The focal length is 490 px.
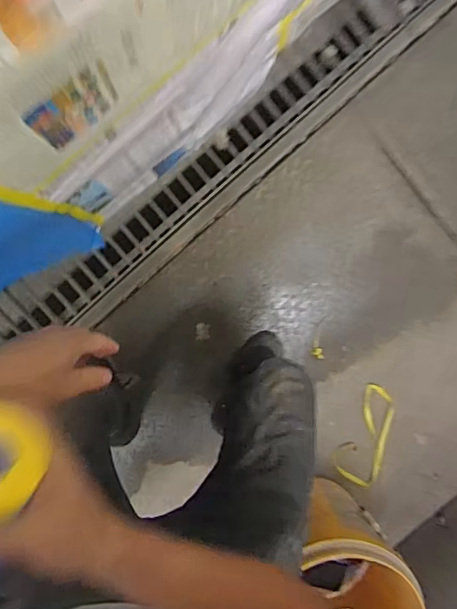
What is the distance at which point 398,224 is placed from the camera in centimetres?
111.2

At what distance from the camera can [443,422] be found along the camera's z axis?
113.6cm

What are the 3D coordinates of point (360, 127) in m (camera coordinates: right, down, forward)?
(0.290, -0.388, 1.082)

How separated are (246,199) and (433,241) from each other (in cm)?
43.9

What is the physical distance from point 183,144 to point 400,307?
66.3 centimetres

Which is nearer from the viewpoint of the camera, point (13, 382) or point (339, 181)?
point (13, 382)

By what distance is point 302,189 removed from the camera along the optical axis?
1099 millimetres

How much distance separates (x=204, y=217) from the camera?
1.087 metres

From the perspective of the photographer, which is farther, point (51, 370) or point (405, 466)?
point (405, 466)

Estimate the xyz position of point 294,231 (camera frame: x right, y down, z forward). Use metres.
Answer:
(0.149, -0.164, 1.105)

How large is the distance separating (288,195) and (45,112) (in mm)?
785

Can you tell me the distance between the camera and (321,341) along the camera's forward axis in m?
1.141

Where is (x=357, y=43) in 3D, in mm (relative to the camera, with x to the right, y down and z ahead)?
(280, -566, 1076)

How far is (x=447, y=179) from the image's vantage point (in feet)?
3.626

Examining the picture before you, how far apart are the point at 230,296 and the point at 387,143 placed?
0.488 metres

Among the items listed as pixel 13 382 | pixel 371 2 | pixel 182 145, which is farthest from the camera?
pixel 371 2

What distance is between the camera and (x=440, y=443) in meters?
1.142

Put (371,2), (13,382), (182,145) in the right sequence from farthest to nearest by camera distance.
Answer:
(371,2) > (182,145) > (13,382)

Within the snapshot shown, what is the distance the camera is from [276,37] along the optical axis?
65.2cm

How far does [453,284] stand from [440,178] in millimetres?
243

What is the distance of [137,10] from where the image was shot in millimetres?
324

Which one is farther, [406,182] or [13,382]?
[406,182]

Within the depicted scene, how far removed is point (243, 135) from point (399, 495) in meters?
0.912
